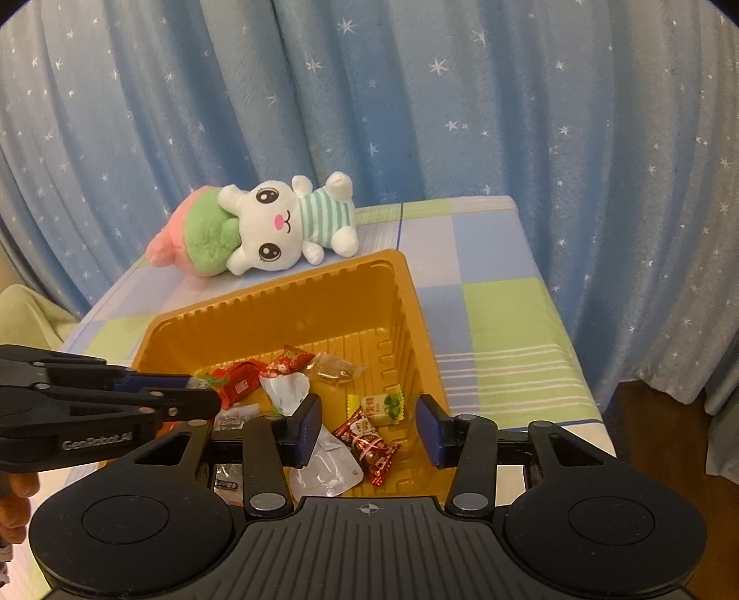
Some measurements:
(1) Which is closer to where the photo was taken from, the spot at pixel (x=548, y=207) or the spot at pixel (x=653, y=225)?
Options: the spot at pixel (x=548, y=207) | the spot at pixel (x=653, y=225)
Solution: the spot at pixel (x=653, y=225)
(2) Which is at less depth: the spot at pixel (x=265, y=43) or the spot at pixel (x=505, y=512)?
Options: the spot at pixel (x=265, y=43) | the spot at pixel (x=505, y=512)
Solution: the spot at pixel (x=505, y=512)
(3) For this image, determine the depth of the spot at pixel (x=215, y=111).
Options: 36.0 cm | 94.8 cm | 58.4 cm | 153.8 cm
Solution: 58.4 cm
(4) Estimate depth: the spot at pixel (x=378, y=439).
Options: 90.5 cm | 36.2 cm | 22.9 cm | 57.2 cm
Solution: 22.9 cm
(5) Compute the depth of the spot at pixel (x=196, y=64) in camera coordinates.
Options: 5.3 cm | 49.9 cm | 23.7 cm | 11.2 cm
Solution: 49.9 cm
(6) Could you tell me how far apart the spot at pixel (x=653, y=225) and the spot at pixel (x=196, y=64) really are?
Options: 38.2 cm | 147.9 cm | 94.2 cm | 60.0 cm
Solution: 94.2 cm
